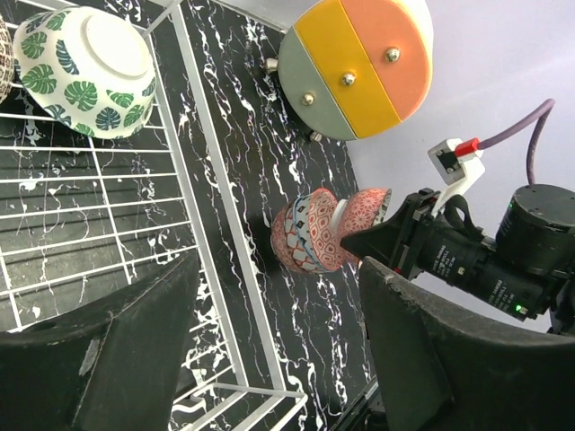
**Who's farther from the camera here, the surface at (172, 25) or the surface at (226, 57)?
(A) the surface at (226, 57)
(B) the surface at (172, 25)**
A

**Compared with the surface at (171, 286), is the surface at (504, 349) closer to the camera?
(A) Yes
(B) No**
A

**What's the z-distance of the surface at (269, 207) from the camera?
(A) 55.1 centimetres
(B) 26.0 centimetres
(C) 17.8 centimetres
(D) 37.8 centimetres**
A

